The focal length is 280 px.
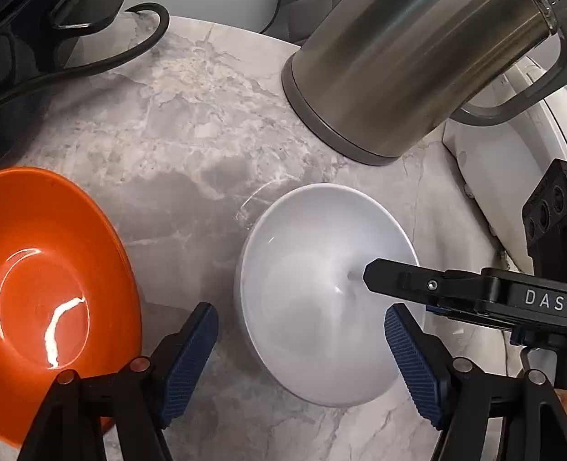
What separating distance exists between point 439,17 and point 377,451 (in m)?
0.29

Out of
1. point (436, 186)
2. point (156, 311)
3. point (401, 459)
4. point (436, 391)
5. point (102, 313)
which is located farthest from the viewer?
point (436, 186)

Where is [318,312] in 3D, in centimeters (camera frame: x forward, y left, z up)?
(16.5, -2.1, -5.0)

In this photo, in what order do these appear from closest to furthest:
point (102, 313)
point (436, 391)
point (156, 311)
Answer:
point (436, 391), point (102, 313), point (156, 311)

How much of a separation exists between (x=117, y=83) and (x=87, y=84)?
2.5 centimetres

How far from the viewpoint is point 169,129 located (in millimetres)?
165

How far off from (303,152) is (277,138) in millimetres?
22

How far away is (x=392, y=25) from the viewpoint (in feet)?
0.43

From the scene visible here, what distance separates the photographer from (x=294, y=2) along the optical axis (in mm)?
436

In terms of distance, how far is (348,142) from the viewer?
7.94 inches

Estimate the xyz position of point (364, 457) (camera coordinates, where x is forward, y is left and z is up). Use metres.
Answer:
(0.146, -0.055, -0.161)

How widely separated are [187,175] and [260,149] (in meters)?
0.05

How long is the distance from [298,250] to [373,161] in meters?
0.11

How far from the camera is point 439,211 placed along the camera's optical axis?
0.25 m

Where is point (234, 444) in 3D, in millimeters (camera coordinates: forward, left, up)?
(123, 30, -119)

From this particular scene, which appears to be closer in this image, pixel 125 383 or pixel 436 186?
pixel 125 383

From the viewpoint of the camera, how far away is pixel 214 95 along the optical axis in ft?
0.61

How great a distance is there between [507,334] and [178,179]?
1.279 feet

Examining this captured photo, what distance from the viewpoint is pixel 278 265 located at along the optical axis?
0.16 metres

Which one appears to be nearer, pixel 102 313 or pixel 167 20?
pixel 102 313

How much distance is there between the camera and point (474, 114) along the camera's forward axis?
187 mm

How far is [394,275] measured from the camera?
14.2 cm

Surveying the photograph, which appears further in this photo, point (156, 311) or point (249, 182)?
point (249, 182)
